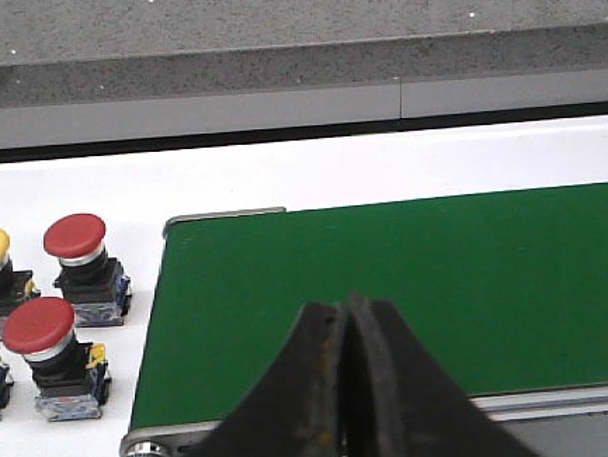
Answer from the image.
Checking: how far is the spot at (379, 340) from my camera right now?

0.100 meters.

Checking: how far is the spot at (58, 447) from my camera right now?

0.414 meters.

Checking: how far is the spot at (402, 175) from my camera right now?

0.578 meters.

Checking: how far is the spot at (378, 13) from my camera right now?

0.596 meters.

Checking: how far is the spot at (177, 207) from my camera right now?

0.570 meters.

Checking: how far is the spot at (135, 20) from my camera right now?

0.620 meters.

